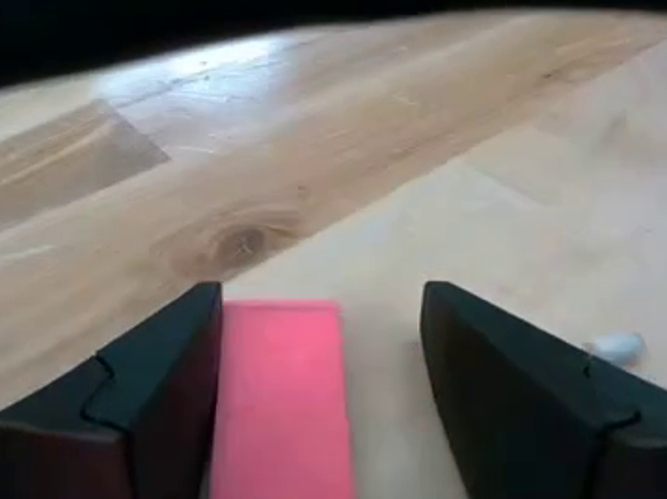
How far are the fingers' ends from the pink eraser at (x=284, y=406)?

26 millimetres

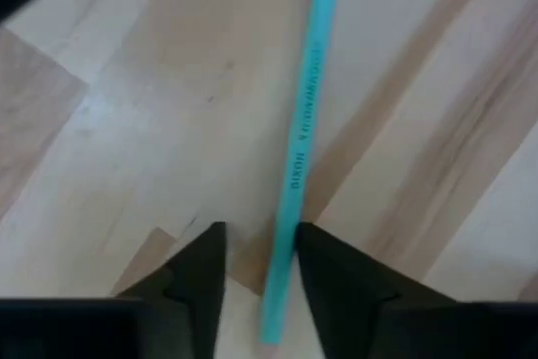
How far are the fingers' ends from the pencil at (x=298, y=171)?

28 millimetres

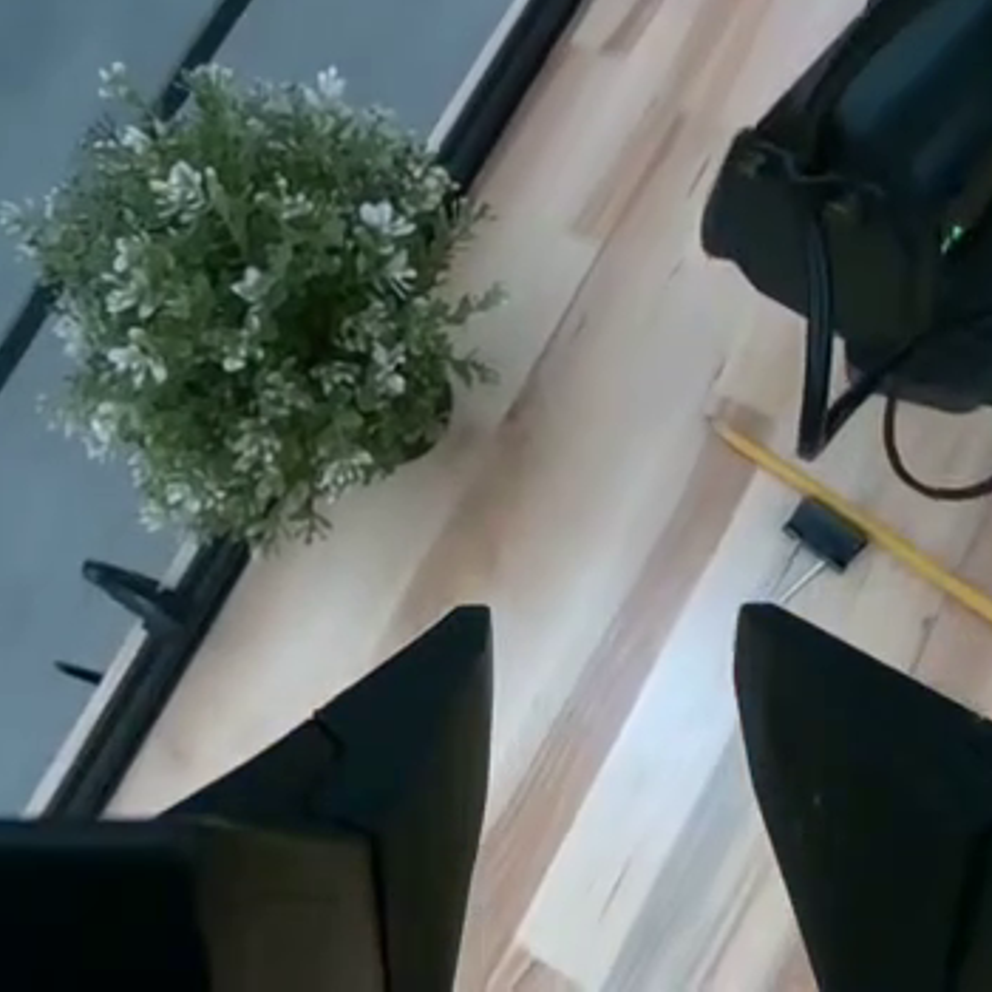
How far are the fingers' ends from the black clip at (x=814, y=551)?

324 millimetres

